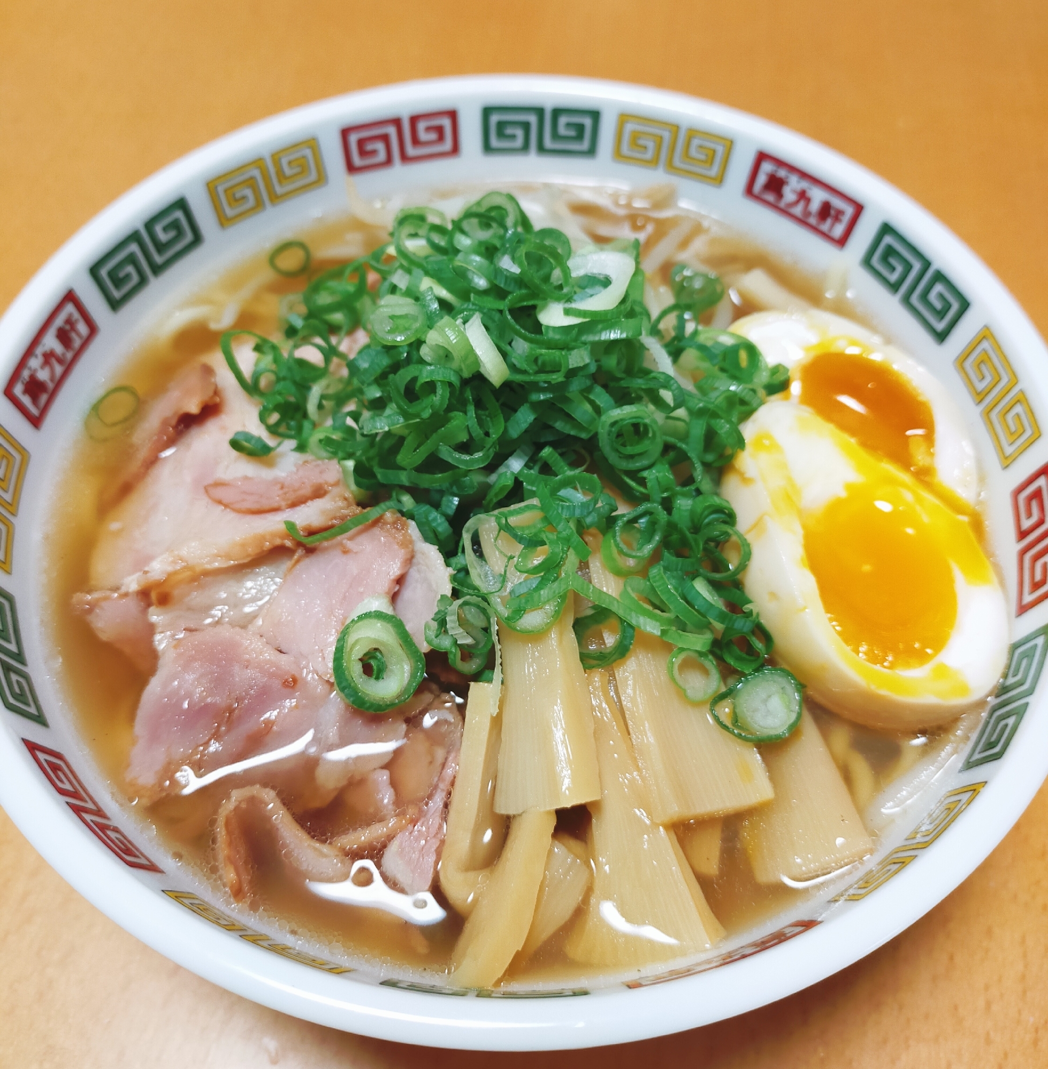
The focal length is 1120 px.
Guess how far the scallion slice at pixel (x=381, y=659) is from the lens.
186 mm
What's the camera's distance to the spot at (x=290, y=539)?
199 mm
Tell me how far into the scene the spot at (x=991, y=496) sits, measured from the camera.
208 mm
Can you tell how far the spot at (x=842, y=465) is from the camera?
198 mm
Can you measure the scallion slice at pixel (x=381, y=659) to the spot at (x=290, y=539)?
30 mm
